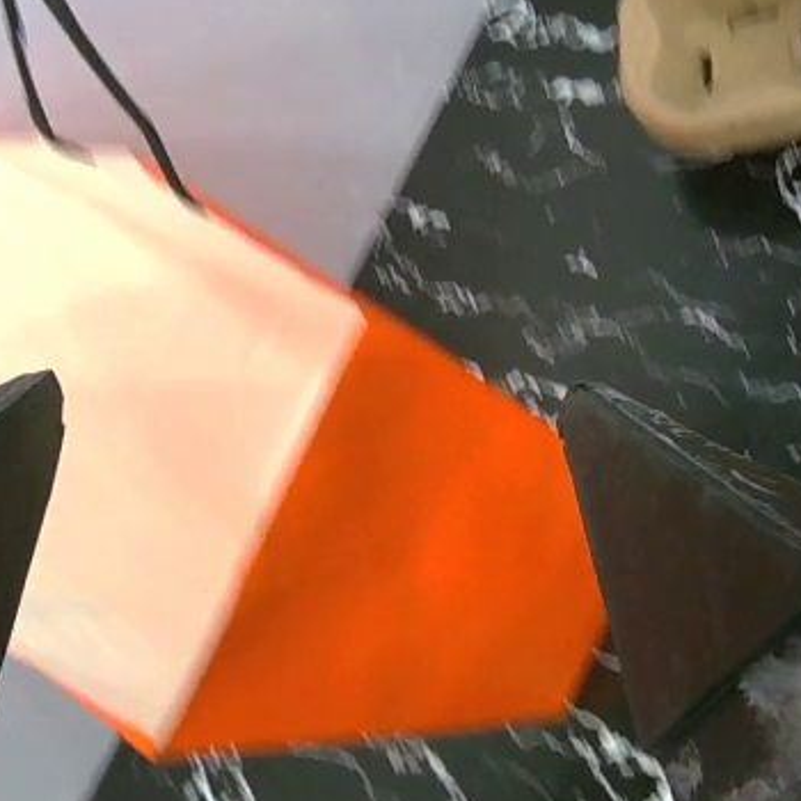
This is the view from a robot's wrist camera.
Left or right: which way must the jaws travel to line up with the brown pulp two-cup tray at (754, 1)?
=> Right.
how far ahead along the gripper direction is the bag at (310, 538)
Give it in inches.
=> About 0.4 inches.
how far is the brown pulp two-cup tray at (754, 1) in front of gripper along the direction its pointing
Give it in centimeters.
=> About 29.4 centimeters.
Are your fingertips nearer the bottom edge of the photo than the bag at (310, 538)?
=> No.
